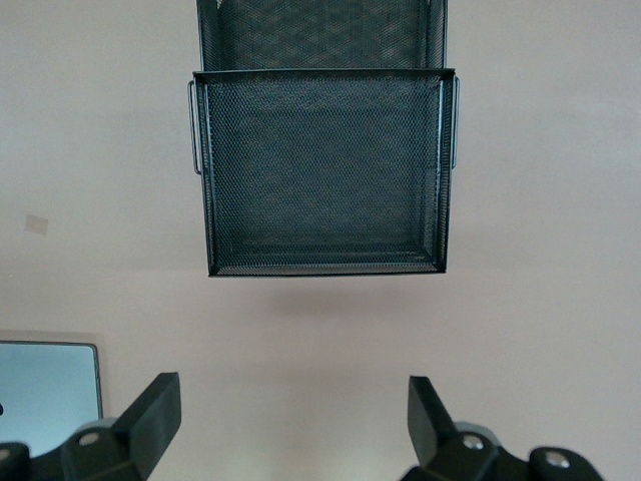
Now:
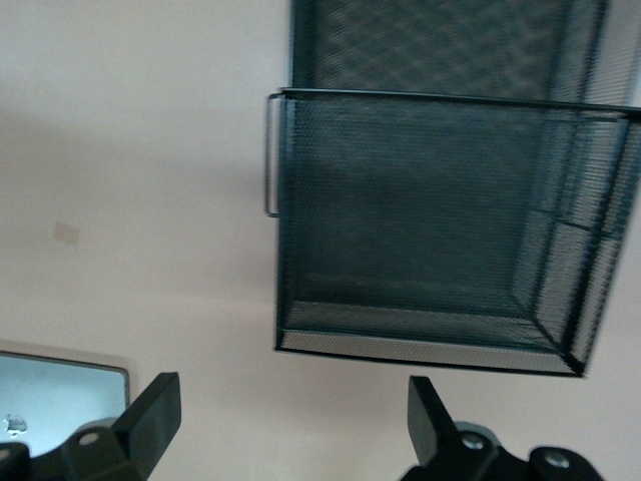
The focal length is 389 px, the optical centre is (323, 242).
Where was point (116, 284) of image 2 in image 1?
[82, 265]
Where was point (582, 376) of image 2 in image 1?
[444, 272]
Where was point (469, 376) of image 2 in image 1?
[390, 315]
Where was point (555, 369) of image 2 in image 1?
[428, 269]
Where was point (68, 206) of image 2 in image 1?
[37, 201]
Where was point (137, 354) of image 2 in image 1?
[105, 328]
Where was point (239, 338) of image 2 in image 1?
[193, 302]
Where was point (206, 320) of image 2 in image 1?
[164, 289]
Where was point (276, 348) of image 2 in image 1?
[211, 274]
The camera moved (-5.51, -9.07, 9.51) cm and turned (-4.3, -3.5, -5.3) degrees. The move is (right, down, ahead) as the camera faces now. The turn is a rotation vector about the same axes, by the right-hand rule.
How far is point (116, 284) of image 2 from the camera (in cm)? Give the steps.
In image 1: (82, 265)
Lens distortion: small
With the camera's turn undone = (82, 265) rotated by (4.3, 3.5, 5.3) degrees = (114, 215)
Parallax in y = 215 - 284 = -69 px
Pixels from centre = 215 - 242 = -27 px
Depth = (focal length * move down - pixels from centre * move ahead) / parallax = (389 * (-9.07) - (-27) * 9.51) / (-69) = (-3528.23 - (-256.77)) / (-69) = -3271.46 / (-69) = 47.4 cm
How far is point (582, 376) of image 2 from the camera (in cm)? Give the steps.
In image 1: (444, 272)
Lens distortion: small
With the camera's turn undone = (444, 272) rotated by (4.3, 3.5, 5.3) degrees = (468, 255)
Parallax in y = 255 - 376 = -121 px
Pixels from centre = 255 - 242 = 13 px
Depth = (focal length * move down - pixels from centre * move ahead) / parallax = (389 * (-9.07) - 13 * 9.51) / (-121) = (-3528.23 - 123.63) / (-121) = -3651.86 / (-121) = 30.2 cm
